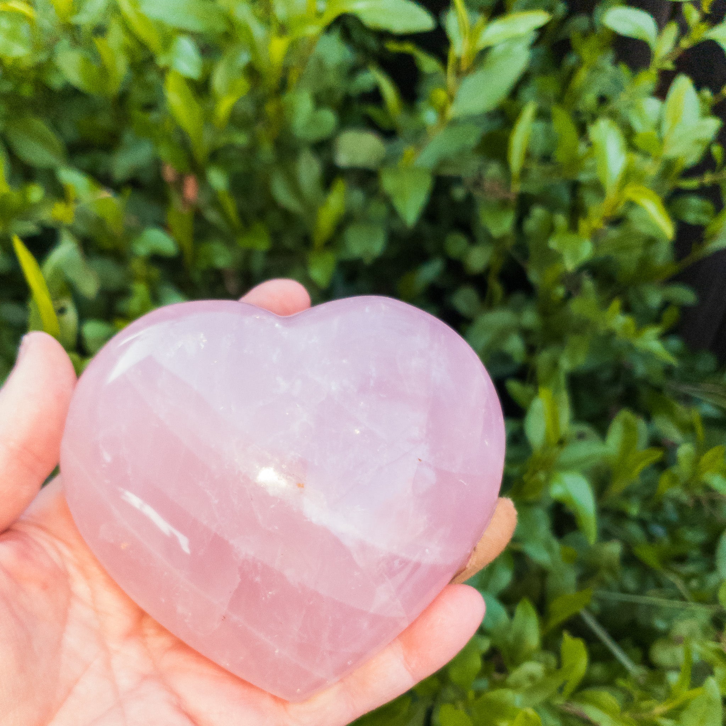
Measured from the camera, the pink crystal heart @ (285,478) is 23.2 cm away.
The green leaf @ (37,288) is at a depth of 25.3 cm.
Of the two, the point at (123,146) and the point at (113,478), the one nearest the camera is the point at (113,478).
The camera sees the point at (355,317) at a depth of 24.9 cm.
Measured in 3D, the distance from the point at (123,146) to the green leaf @ (37,288) is 5.5 cm.
Relative to the camera, the point at (213,25) sits at a depth of 25.2 cm.
Straight-line distance, the pink crystal heart @ (285,478) to the point at (213,25): 12.7 cm.
